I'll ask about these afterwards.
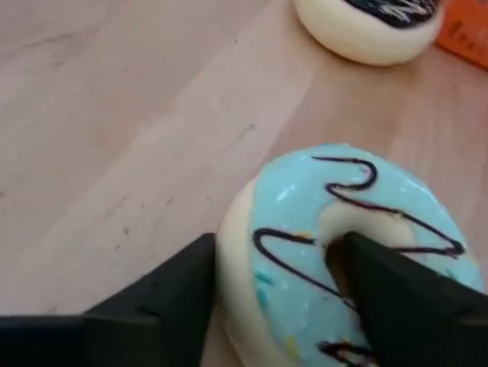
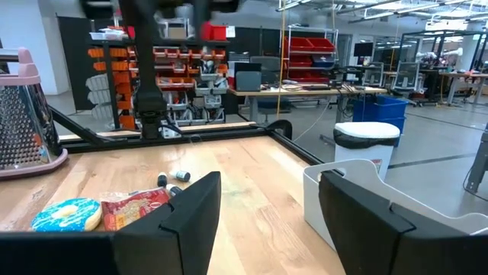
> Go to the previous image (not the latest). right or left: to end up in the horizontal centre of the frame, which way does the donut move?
left
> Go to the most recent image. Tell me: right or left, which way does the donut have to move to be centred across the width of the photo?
right
